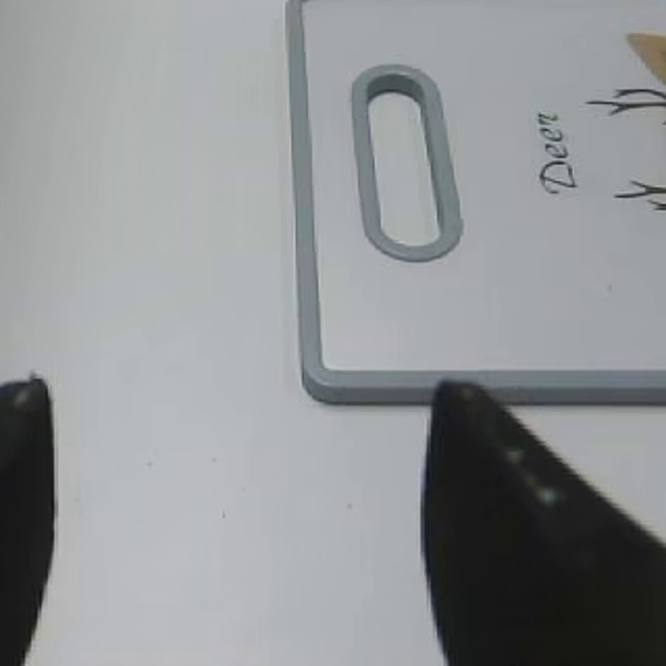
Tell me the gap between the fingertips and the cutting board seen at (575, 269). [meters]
0.322
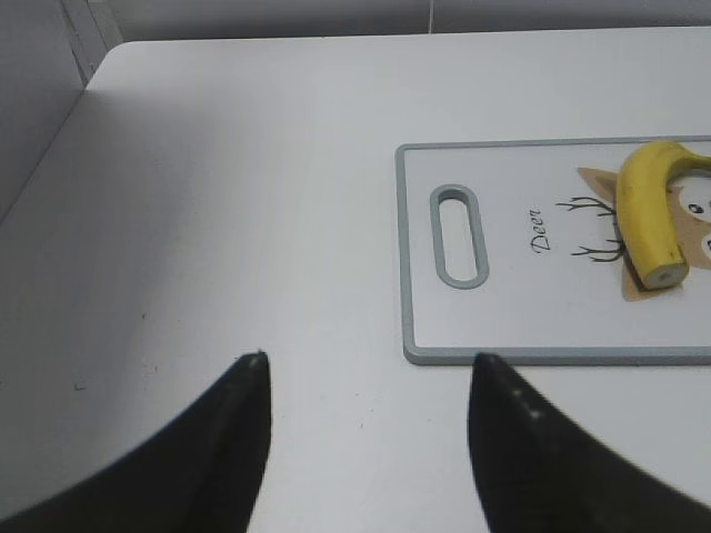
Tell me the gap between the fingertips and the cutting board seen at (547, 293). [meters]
0.321
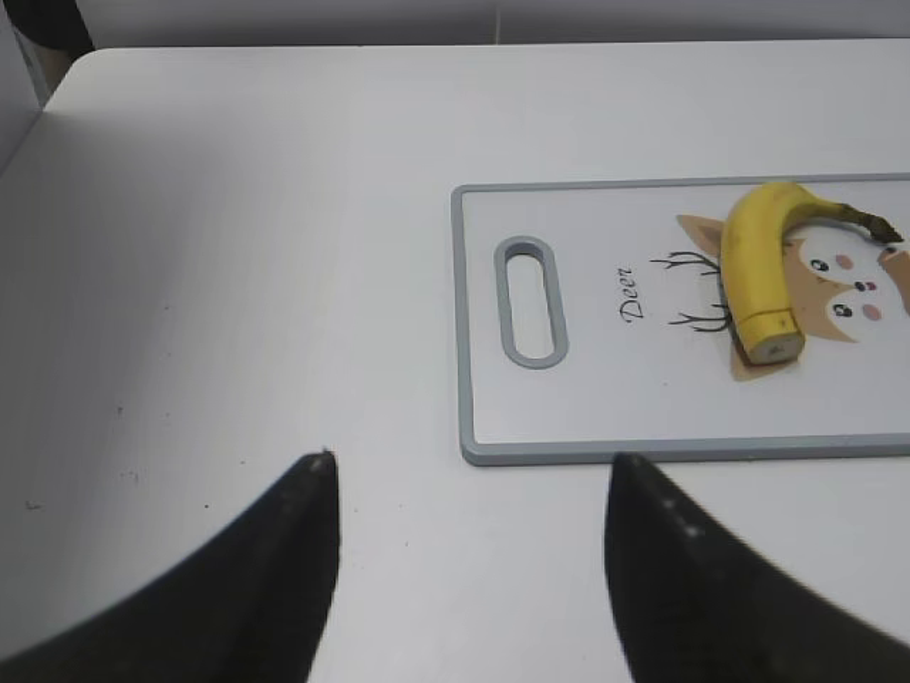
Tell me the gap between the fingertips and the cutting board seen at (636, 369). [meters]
0.317
